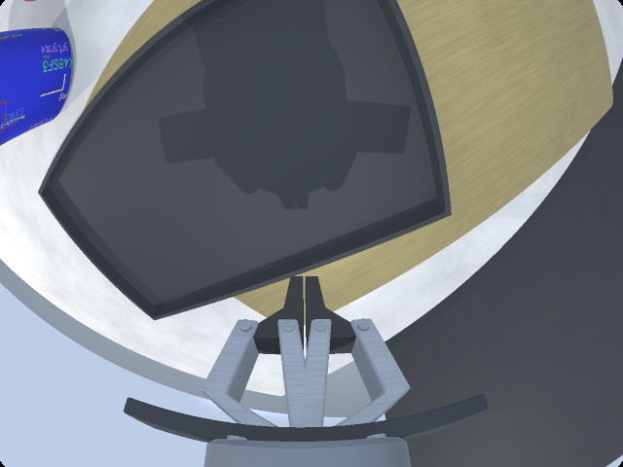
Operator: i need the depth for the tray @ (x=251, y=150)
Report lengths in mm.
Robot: 110 mm, roughly.
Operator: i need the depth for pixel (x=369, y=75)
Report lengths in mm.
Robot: 91 mm, roughly.
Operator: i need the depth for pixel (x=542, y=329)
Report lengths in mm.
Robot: 251 mm, roughly.
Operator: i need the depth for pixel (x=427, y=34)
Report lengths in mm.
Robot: 79 mm, roughly.
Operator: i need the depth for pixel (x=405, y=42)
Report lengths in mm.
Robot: 74 mm, roughly.
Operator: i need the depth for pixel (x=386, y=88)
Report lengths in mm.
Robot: 95 mm, roughly.
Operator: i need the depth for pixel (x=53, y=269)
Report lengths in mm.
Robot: Around 157 mm.
